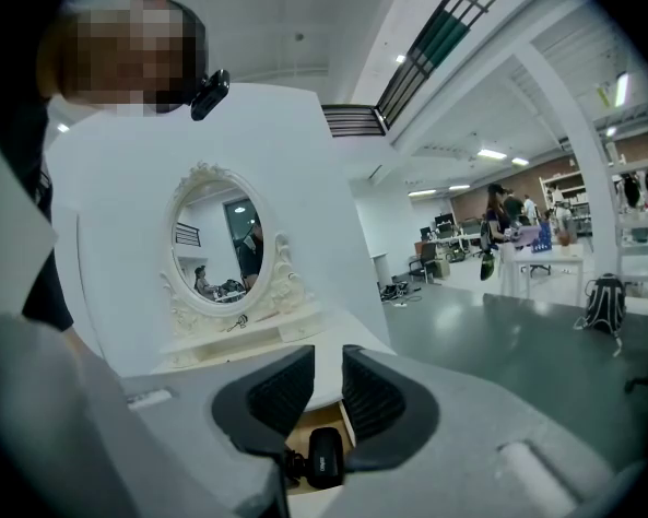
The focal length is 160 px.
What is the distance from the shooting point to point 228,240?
71.0cm

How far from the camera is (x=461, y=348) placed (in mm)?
1098

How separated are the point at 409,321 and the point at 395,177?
3.733m

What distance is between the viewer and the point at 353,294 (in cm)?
76.0

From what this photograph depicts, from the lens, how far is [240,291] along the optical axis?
69.8 centimetres

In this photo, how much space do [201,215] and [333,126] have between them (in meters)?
2.824

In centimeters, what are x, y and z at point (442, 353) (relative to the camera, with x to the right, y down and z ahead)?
(105.4, 84.6, 115.0)

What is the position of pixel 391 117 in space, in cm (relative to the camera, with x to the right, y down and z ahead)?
(124.2, -267.0, 240.4)

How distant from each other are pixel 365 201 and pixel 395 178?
125.2 cm

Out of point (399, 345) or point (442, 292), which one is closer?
point (399, 345)

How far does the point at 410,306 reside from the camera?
229.5 cm

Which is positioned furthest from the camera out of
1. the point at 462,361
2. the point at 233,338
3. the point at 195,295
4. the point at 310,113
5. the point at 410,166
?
the point at 410,166

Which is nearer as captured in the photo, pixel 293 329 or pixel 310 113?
pixel 293 329

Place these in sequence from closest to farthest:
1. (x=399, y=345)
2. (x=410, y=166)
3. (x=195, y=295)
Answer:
1. (x=195, y=295)
2. (x=399, y=345)
3. (x=410, y=166)

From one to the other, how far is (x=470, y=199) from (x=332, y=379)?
251.50 inches

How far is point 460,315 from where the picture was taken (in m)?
1.585

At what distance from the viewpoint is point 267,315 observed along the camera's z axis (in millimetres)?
665

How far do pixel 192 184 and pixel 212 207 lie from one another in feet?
0.480

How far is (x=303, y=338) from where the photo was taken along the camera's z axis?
1.851ft

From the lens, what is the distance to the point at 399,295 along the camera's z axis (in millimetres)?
2806

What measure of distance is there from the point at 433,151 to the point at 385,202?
1.614 metres

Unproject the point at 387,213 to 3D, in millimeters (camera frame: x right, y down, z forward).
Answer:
(1564, -1133, 3849)

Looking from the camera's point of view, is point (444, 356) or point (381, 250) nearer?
point (444, 356)
